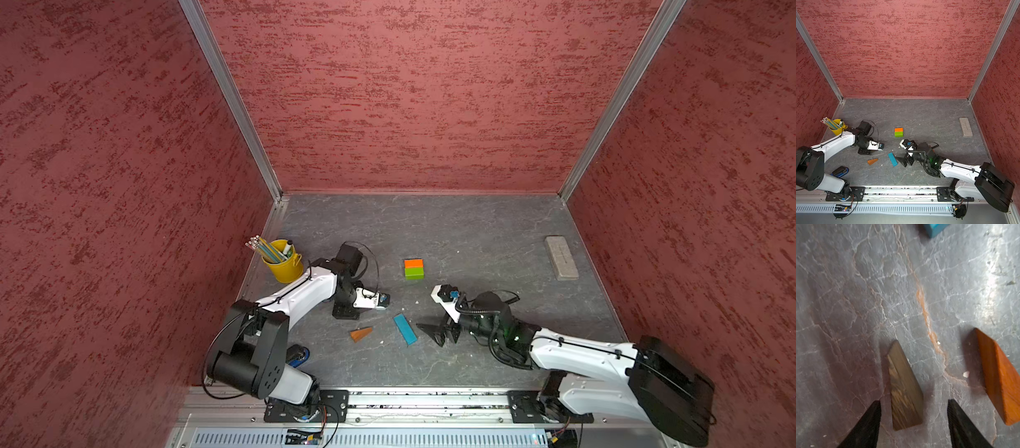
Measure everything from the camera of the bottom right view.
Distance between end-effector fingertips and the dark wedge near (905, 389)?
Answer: 1.7 centimetres
